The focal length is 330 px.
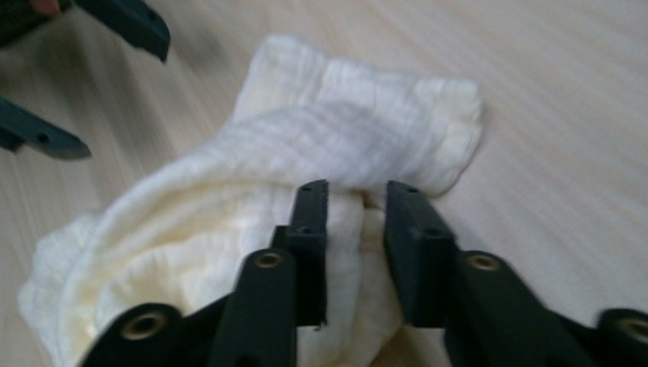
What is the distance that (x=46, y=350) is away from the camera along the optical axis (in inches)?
4.89

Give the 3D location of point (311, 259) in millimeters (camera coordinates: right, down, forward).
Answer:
(-3, 16, 72)

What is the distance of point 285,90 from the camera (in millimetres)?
135

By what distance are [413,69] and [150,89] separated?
137mm

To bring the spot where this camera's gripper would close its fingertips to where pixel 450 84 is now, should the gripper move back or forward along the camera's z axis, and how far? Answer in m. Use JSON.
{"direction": "forward", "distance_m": 0.021}

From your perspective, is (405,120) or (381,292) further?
(405,120)

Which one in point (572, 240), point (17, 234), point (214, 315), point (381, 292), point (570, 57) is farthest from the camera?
point (17, 234)

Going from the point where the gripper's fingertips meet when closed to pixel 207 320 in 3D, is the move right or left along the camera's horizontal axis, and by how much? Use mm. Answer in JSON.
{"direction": "left", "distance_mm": 31}

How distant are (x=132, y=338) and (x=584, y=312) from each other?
0.123m

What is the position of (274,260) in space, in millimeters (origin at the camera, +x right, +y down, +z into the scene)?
(-10, 16, 70)

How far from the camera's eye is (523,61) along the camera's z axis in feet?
0.448

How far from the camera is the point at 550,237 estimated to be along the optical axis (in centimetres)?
11.1

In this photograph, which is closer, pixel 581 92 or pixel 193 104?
pixel 581 92

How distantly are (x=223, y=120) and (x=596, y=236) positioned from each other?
15.5 centimetres

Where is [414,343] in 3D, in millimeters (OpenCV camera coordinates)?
(26, 45, 94)

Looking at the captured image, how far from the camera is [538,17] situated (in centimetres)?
14.3

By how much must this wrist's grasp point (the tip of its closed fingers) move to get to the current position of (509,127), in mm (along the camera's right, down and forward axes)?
(63, -30, 16)

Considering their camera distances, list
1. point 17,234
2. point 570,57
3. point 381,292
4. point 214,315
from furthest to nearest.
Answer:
point 17,234 → point 570,57 → point 381,292 → point 214,315

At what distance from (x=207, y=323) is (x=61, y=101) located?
19.7 centimetres

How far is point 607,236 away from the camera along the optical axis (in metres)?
0.108

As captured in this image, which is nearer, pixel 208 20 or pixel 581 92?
pixel 581 92

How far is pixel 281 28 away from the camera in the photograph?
17.3cm

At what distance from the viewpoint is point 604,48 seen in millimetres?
131

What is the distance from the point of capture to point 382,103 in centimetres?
12.3

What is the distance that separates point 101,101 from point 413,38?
169 mm

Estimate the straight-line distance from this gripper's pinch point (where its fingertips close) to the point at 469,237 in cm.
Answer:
4.5

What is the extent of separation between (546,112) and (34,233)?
0.770ft
